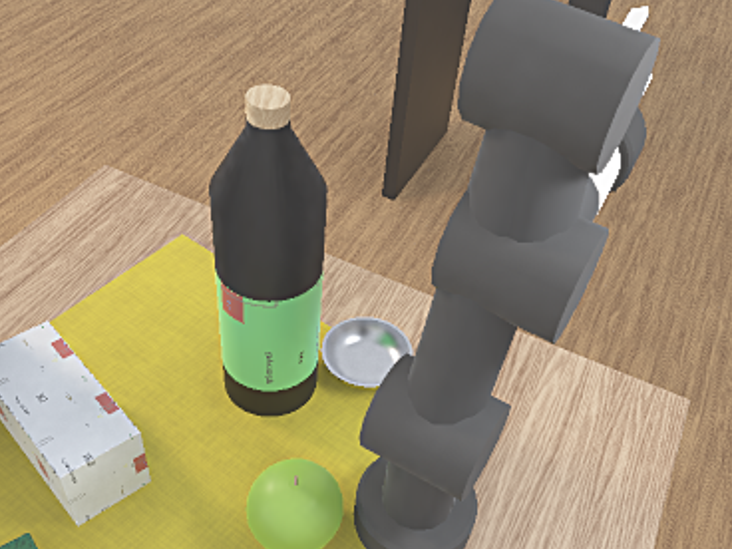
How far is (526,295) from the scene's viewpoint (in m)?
0.466

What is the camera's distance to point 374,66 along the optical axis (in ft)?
8.127

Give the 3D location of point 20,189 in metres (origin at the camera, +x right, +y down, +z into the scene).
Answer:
(-0.798, -0.194, 1.935)

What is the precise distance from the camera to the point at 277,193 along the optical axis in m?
0.577

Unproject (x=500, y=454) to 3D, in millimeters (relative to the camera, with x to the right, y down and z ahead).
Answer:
(126, 168, 734)

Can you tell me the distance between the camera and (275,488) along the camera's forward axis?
24.15 inches

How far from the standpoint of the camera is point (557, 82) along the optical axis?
412mm

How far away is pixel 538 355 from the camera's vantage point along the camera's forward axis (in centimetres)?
82.6

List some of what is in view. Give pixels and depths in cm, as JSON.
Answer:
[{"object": "bottle", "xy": [269, 259], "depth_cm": 60.5}, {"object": "bowl", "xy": [363, 351], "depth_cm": 80.5}, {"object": "box", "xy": [64, 420], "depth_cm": 63.7}]

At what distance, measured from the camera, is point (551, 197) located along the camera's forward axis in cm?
45.1

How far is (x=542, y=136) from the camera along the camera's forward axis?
0.433 m
